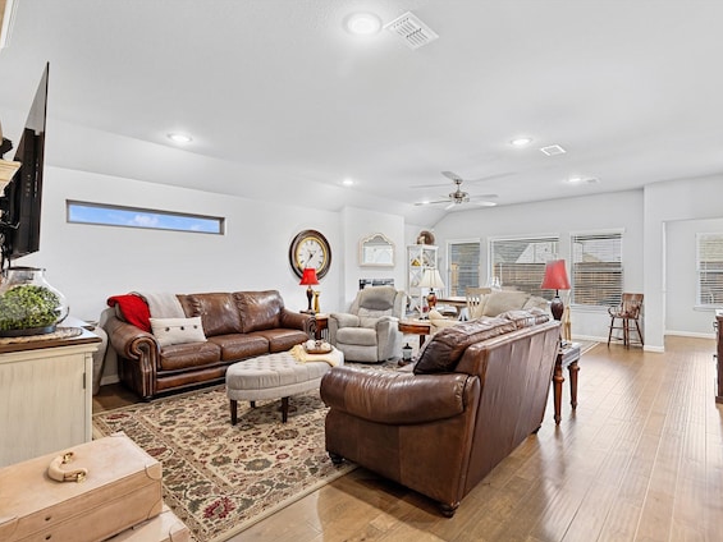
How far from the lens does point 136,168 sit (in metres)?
4.46

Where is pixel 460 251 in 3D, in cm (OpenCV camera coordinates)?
(221, -44, 878)

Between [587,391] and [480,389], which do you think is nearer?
[480,389]

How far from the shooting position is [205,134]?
3.91m

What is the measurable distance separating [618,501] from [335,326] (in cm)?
377

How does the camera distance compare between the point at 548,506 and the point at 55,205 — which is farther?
the point at 55,205

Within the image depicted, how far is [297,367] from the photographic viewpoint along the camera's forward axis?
10.8 ft

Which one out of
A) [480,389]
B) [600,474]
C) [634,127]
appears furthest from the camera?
[634,127]

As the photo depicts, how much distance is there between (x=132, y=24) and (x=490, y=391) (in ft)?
9.08

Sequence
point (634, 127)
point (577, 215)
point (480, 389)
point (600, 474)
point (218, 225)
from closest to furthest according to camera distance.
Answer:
point (480, 389)
point (600, 474)
point (634, 127)
point (218, 225)
point (577, 215)

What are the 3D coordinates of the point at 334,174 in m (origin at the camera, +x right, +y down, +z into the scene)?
(-0.37, -1.34, 5.46)

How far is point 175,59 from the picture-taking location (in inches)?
99.7

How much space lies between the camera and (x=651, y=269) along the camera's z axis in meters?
5.97

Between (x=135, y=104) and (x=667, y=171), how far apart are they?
634 centimetres

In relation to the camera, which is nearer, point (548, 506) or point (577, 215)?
point (548, 506)

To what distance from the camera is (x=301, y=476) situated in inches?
94.5

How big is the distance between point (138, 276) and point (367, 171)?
3.11m

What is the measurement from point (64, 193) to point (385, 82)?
3.56m

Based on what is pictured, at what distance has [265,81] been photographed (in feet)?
9.26

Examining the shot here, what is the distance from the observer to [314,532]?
6.25 feet

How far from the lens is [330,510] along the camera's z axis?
6.79ft

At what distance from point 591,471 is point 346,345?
323 cm

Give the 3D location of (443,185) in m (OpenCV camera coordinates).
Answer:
(1.25, -1.29, 5.95)
